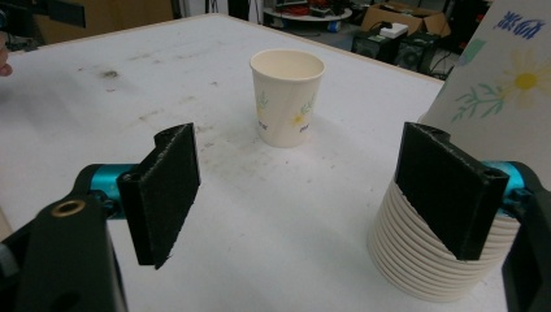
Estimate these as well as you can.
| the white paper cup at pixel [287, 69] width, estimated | 0.05 m |
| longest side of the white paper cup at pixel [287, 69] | 0.10 m |
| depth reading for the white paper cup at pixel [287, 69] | 0.29 m |
